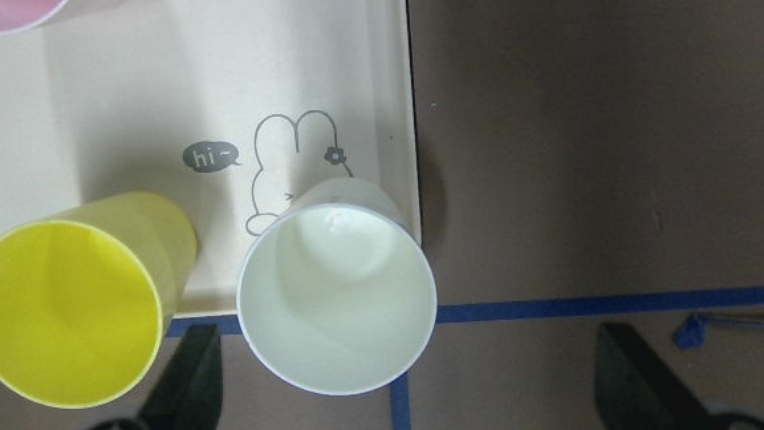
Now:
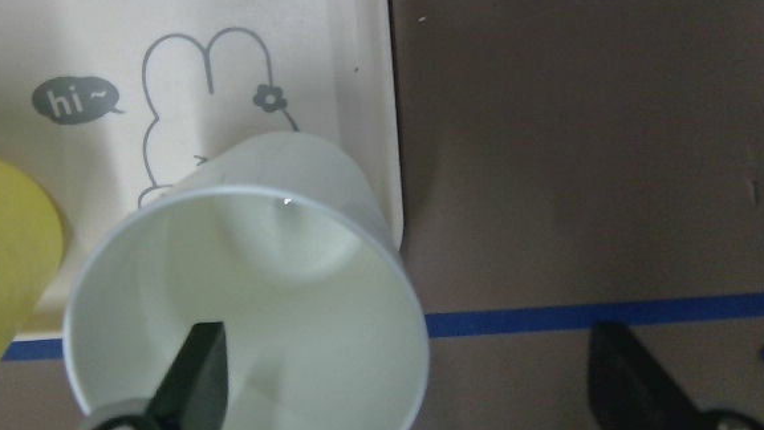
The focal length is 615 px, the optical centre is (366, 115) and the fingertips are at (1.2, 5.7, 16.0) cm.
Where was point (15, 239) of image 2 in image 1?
[180, 245]
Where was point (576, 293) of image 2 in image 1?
[541, 291]
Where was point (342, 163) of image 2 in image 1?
[383, 197]
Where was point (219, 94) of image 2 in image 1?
[302, 153]
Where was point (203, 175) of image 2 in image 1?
[301, 202]
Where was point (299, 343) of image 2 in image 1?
[359, 315]
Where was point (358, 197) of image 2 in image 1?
[395, 214]
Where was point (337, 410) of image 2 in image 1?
[384, 347]
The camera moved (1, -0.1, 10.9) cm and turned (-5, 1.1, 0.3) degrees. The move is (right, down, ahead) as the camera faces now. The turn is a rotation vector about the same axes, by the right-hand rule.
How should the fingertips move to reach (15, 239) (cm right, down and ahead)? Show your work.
Same point in image 1: (180, 245)
Lens distortion: small
Corrected for the turn = (180, 245) rotated by (5, -1.1, -0.3) degrees = (170, 191)
Parallax in x = 170 − 15 = 155 px
Pixels from centre = 170 − 366 = -196 px
Depth = (focal length × move right − pixels from centre × move ahead) ÷ parallax = (615 × 1 − (-196) × 10.9) ÷ 155 = (615 − (-2136.4)) ÷ 155 = 2751.4 ÷ 155 = 17.8 cm
Right of the camera = (x − centre x) × depth ÷ focal length = (15 − 366) × 17.8 ÷ 615 = -10.2 cm
Down from the camera = (y − centre y) × depth ÷ focal length = (239 − 115) × 17.8 ÷ 615 = 3.6 cm
From the fingertips = (right, down, depth) − fingertips = (-10.2, 3.6, 17.8) − (1.2, 5.7, 16.0) = (-11.4, -2.1, 1.8) cm
Would closing now pinch that exact spot? no
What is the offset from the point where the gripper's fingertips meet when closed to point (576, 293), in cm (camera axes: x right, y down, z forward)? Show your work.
Same point in image 1: (541, 291)
Lens distortion: small
Corrected for the turn = (541, 291) rotated by (5, -1.1, -0.3) degrees = (526, 233)
Parallax in y = 233 − 293 = -60 px
Pixels from centre = 233 − 115 = 118 px
Depth = (focal length × move down − pixels from centre × move ahead) ÷ parallax = (615 × (-0.1) − 118 × 10.9) ÷ (-60) = (-61.5 − 1286.2) ÷ (-60) = -1347.7 ÷ (-60) = 22.5 cm
Right of the camera = (x − centre x) × depth ÷ focal length = (576 − 366) × 22.5 ÷ 615 = 7.7 cm
Down from the camera = (y − centre y) × depth ÷ focal length = (293 − 115) × 22.5 ÷ 615 = 6.5 cm
From the fingertips = (right, down, depth) − fingertips = (7.7, 6.5, 22.5) − (1.2, 5.7, 16.0) = (6.5, 0.8, 6.5) cm
Would closing now pinch that exact spot? no
